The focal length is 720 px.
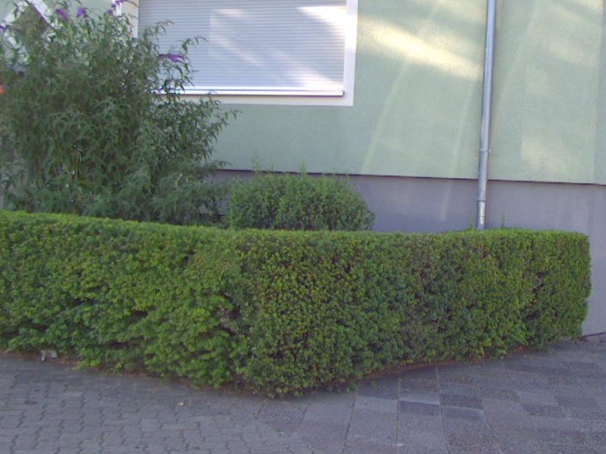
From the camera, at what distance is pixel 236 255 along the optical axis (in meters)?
4.86

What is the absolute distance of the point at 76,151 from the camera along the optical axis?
21.5 ft

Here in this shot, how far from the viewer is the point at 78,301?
5363mm

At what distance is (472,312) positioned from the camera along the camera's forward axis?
607 cm

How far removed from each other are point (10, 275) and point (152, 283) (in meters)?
1.20

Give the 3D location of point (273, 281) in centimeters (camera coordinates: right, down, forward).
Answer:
(-19, 35, 480)

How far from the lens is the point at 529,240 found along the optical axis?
654cm

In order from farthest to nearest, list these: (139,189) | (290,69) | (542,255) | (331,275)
(290,69)
(542,255)
(139,189)
(331,275)

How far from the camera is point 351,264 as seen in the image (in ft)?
17.1

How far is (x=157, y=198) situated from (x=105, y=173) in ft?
1.98

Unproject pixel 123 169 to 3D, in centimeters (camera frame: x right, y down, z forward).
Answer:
(-157, -49, 648)

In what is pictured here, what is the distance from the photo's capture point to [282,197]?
20.6 ft

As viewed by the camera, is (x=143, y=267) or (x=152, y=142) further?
(x=152, y=142)

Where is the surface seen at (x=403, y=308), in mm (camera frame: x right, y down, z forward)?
(771, 600, 5489)

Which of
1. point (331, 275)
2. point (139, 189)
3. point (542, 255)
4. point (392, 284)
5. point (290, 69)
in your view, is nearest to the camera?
point (331, 275)

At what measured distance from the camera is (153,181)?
6.40 metres

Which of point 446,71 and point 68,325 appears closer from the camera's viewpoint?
point 68,325

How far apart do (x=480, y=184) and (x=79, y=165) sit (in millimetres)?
4085

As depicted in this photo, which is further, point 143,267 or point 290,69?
point 290,69

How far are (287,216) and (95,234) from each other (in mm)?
1722

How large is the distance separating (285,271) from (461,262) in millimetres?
1878

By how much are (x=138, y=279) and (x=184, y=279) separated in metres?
0.33

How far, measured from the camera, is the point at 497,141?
7.74 m
